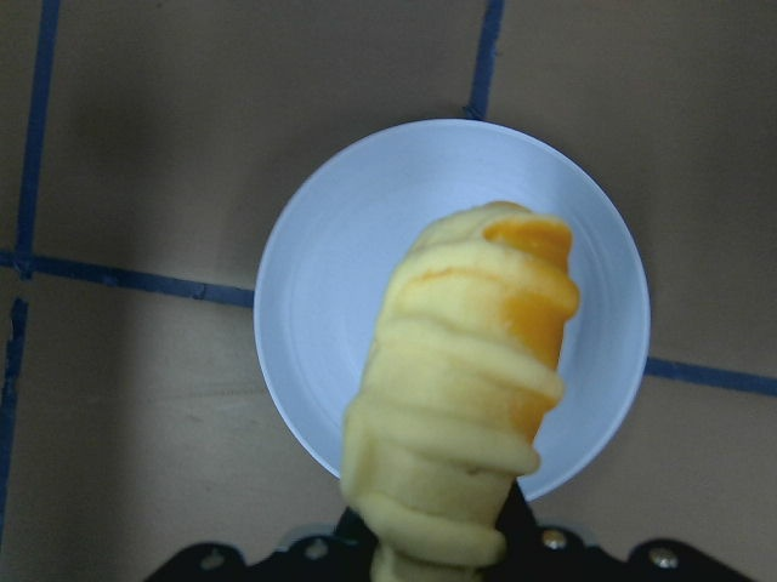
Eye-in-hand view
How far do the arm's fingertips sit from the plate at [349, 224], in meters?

~0.167 m.

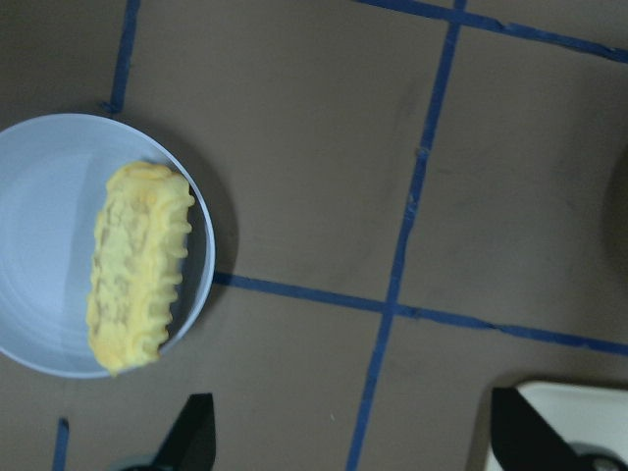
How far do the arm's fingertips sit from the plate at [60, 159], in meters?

~0.309 m.

